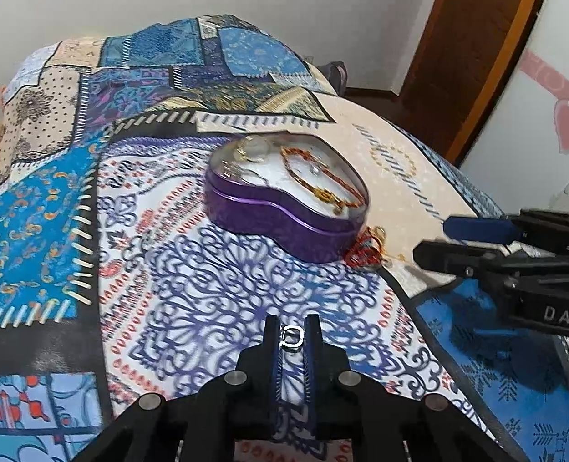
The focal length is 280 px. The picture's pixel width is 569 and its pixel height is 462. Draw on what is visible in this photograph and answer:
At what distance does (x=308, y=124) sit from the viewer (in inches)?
11.25

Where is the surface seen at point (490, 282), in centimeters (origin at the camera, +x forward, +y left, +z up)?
(9.9, -9.2, -2.1)

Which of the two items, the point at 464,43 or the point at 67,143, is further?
the point at 464,43

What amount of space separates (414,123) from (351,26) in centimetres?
86.9

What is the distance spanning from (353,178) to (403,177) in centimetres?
10.5

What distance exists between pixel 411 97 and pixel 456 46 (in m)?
0.586

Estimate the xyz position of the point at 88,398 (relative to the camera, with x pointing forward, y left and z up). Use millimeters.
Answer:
(89, 93, -75)

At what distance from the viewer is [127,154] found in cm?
18.6

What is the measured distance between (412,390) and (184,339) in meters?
0.111

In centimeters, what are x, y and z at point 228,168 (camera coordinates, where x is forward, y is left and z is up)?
(16.3, 3.4, 3.8)

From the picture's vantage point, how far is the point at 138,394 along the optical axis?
0.102 m

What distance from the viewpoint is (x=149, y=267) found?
144mm

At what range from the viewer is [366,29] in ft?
4.779

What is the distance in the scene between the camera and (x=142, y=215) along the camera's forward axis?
169 millimetres

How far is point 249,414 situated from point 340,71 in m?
1.705

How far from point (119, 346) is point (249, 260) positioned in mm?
86

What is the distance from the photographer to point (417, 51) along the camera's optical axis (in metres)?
1.616

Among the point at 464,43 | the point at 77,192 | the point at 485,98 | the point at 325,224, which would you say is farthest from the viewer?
the point at 464,43

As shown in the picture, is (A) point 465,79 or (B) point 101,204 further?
(A) point 465,79

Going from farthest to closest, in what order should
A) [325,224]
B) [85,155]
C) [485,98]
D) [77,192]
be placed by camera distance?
[485,98] > [85,155] > [77,192] > [325,224]

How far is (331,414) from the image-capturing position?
0.064 metres

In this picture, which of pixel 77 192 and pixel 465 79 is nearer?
pixel 77 192

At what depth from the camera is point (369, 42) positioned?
1.560 m
